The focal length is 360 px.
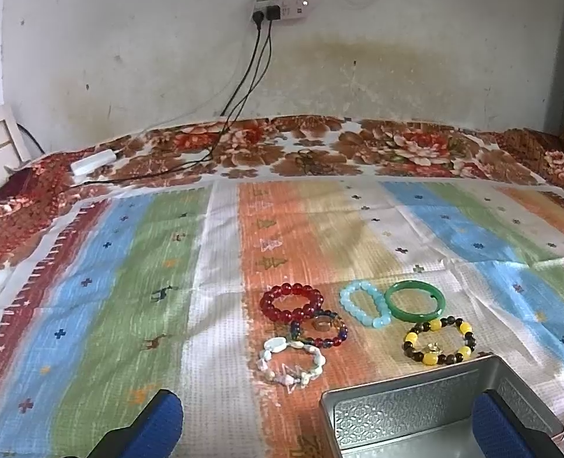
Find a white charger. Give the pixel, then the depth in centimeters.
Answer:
[93,162], 97.2 centimeters

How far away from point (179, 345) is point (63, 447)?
15.9 centimetres

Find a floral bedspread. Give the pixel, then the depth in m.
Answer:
(379, 143), 1.039 m

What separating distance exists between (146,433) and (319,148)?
0.98 metres

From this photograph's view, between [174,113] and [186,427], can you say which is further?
[174,113]

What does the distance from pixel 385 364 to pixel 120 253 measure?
432mm

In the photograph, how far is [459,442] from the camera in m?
0.22

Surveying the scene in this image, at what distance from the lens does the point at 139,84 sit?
1.04 m

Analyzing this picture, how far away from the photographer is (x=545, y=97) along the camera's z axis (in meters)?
1.12

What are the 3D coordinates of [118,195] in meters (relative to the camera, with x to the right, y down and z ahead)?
(-0.386, -0.091, 0.784)

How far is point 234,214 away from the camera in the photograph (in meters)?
0.65

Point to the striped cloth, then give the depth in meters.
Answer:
(146, 353), 0.330 meters

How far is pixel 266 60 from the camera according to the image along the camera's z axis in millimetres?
1055

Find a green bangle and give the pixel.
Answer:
(414, 302)

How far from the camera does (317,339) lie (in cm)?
34.7

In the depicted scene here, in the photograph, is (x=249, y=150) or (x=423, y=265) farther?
(x=249, y=150)

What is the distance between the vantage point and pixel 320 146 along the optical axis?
102.4 cm

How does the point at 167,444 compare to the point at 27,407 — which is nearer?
the point at 167,444

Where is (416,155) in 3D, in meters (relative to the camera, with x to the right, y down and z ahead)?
(0.388, -0.229, 1.000)

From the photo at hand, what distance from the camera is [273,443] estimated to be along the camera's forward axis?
236 millimetres

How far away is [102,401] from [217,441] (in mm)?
119
